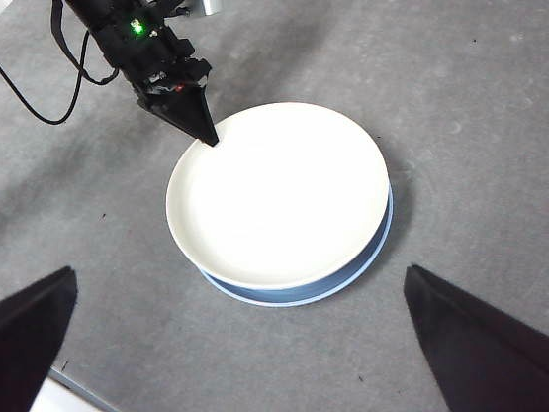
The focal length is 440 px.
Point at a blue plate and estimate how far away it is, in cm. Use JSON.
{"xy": [317, 290], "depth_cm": 37.1}
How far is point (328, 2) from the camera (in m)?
0.599
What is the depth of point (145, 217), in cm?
48.5
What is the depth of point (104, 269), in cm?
46.4
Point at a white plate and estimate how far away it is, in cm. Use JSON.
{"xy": [273, 208], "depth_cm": 42.2}
